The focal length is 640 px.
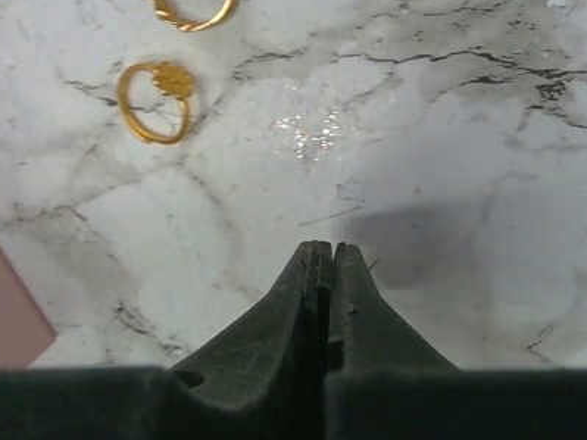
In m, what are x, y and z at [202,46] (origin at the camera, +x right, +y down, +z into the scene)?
(-0.021, -0.041, 0.151)

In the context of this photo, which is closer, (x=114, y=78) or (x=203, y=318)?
(x=114, y=78)

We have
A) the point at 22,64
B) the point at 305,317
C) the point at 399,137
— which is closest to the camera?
the point at 305,317

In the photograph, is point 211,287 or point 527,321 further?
point 211,287

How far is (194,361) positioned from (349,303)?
1.09 inches

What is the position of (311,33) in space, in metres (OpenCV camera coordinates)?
(0.004, -0.042, 0.140)

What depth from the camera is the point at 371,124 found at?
14.5cm

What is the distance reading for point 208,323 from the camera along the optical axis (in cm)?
19.0

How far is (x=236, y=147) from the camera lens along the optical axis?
0.160 metres

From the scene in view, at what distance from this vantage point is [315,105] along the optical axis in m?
0.148

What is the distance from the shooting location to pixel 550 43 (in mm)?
123

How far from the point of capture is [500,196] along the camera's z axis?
0.142m

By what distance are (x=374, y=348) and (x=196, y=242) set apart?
101mm

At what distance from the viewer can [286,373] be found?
0.078 metres

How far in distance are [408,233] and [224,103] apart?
0.055 m

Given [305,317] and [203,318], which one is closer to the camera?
[305,317]

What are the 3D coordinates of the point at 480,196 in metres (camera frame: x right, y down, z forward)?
(0.043, -0.005, 0.143)

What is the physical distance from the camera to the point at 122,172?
0.578 feet

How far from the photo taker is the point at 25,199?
193 mm

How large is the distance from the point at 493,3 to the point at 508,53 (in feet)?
0.035

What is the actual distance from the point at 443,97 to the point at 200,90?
0.059 m

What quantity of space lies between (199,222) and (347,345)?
0.096m

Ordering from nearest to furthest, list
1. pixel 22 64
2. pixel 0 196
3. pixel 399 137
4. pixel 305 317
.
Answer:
1. pixel 305 317
2. pixel 399 137
3. pixel 22 64
4. pixel 0 196
